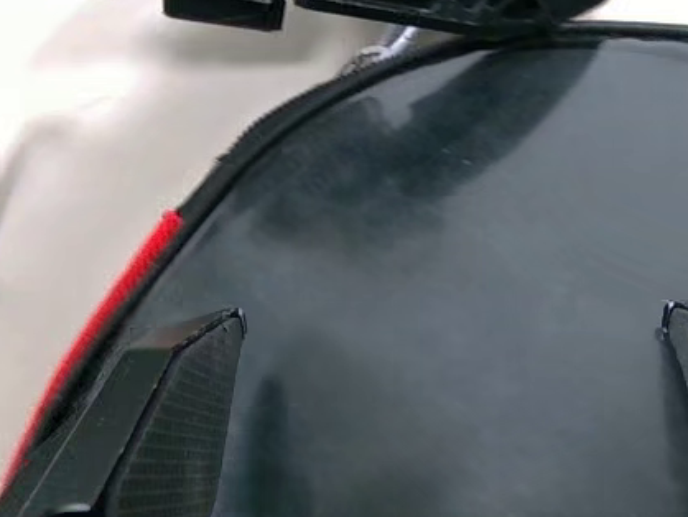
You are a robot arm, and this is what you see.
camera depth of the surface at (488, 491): 9 cm
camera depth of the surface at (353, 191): 13 cm
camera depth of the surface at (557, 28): 16 cm
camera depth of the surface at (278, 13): 16 cm
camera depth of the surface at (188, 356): 8 cm
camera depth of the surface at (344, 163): 14 cm
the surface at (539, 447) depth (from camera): 10 cm
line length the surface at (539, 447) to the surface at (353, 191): 6 cm
